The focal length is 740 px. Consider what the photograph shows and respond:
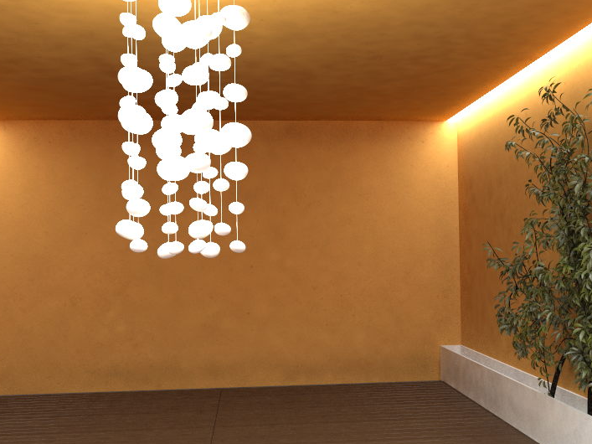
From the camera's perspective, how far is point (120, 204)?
27.3 feet

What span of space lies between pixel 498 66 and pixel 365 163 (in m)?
2.65

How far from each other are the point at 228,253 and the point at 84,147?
196 centimetres

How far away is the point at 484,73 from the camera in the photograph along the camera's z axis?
6.32m

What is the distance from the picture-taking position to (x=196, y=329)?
8.32 metres

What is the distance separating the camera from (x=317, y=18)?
481cm

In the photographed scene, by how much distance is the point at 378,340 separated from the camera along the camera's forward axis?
27.7ft

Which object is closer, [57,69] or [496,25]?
[496,25]

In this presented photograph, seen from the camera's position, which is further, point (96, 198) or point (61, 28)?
point (96, 198)

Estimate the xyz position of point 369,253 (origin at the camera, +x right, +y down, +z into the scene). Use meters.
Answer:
(0.85, 0.36, 8.48)

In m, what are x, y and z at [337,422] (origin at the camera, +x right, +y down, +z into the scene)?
(0.36, 1.74, 6.41)

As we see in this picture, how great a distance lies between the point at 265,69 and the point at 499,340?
11.3ft

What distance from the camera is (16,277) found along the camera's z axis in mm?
8219

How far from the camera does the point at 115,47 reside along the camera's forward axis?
17.9 feet

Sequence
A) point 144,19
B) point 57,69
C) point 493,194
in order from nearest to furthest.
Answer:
point 144,19, point 57,69, point 493,194

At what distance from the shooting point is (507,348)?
6.95 metres

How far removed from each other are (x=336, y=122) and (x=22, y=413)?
14.7ft

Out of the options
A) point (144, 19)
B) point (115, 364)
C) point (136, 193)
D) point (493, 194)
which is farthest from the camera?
point (115, 364)

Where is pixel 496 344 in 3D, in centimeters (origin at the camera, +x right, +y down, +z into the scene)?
(199, 122, 729)

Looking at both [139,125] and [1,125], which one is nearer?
[139,125]

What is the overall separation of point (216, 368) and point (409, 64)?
13.5 feet

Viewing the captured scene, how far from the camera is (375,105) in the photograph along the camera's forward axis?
764 cm

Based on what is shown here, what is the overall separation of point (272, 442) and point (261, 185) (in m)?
3.41
